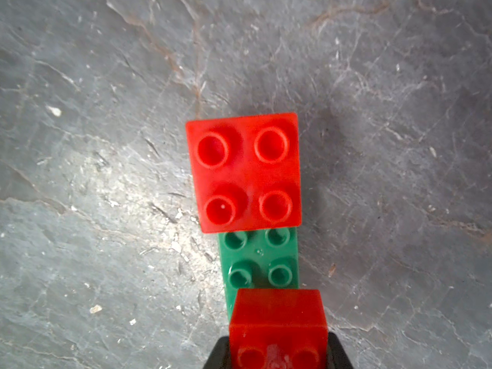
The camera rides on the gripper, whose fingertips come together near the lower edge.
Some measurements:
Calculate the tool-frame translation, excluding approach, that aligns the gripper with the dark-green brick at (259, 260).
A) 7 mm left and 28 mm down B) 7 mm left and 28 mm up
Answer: B
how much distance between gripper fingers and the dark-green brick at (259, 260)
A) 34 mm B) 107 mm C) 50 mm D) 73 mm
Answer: A
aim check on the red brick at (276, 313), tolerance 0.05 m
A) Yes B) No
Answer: A
